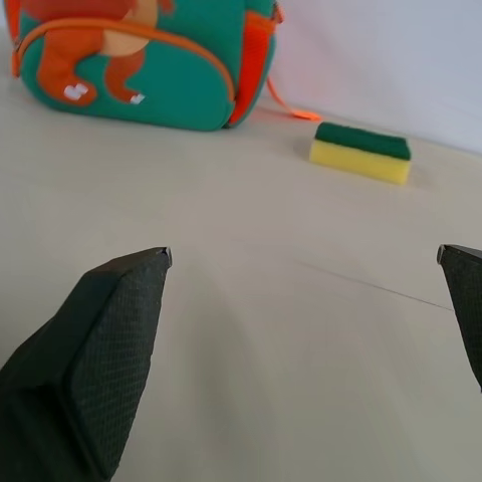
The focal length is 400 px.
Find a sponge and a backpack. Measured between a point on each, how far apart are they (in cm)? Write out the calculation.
Sponge: at (360, 151), depth: about 40.8 cm
Backpack: at (144, 61), depth: about 37.5 cm
Offset across the image: about 22.7 cm
Depth offset = 40.8 - 37.5 = 3.3 cm
Total distance = sqrt(offset across the image^2 + depth offset^2) = sqrt(22.7^2 + 3.3^2) = 22.9 cm
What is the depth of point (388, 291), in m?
0.23
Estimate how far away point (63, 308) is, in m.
0.07
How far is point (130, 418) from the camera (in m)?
0.07
